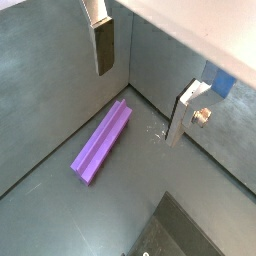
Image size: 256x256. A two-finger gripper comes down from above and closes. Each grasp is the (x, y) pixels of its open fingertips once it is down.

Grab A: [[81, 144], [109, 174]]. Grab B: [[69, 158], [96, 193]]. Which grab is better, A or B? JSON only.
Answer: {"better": "A", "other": "off_balance"}

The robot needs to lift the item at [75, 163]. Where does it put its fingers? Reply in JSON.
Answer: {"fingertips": [[93, 131], [120, 150]]}

